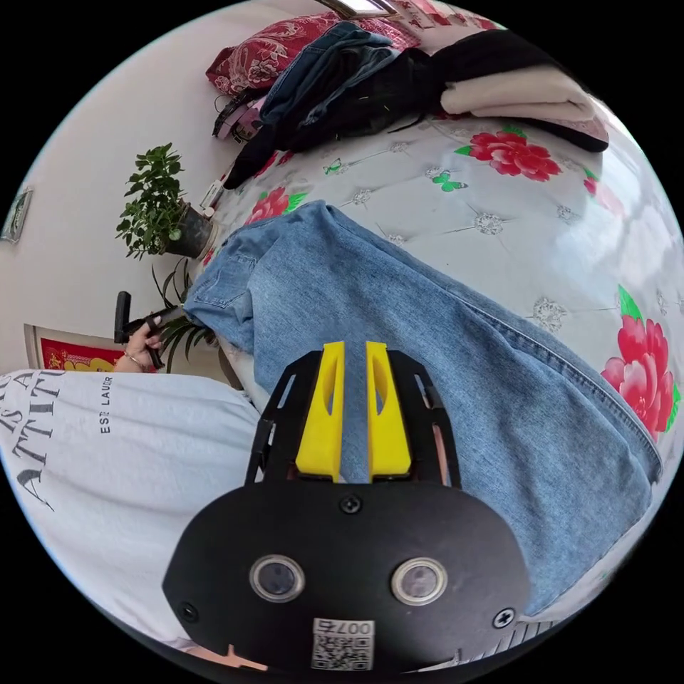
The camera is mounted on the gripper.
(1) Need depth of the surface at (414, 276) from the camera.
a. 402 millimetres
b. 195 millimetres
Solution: b. 195 millimetres
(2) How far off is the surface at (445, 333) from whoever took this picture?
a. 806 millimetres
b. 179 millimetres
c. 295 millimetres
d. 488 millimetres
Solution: b. 179 millimetres
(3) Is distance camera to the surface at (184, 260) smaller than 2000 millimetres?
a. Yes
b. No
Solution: a. Yes
